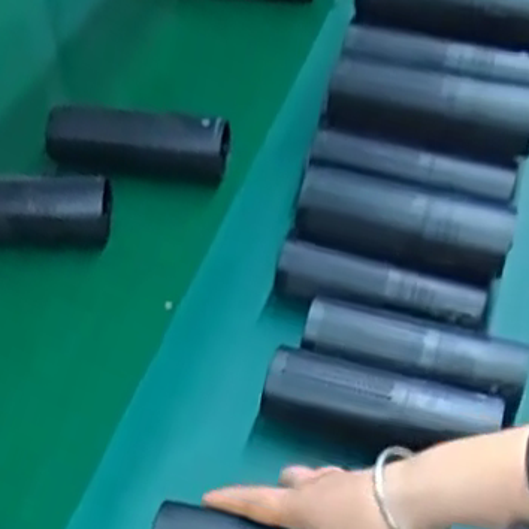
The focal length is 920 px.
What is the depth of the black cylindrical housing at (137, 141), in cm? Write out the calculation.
Endpoints: (46, 127), (229, 151)
Actual span ≈ 17.1 cm
Apparent span = √((229 − 46)² + (151 − 127)²) = 185 px
Depth = focal length × actual span ÷ apparent span = 920 × 17.1 ÷ 185 = 85.0 cm
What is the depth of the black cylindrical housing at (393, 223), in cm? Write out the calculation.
Endpoints: (298, 197), (509, 249)
Actual span ≈ 17.0 cm
Apparent span = √((509 − 298)² + (249 − 197)²) = 217 px
Depth = focal length × actual span ÷ apparent span = 920 × 17.0 ÷ 217 = 72.1 cm
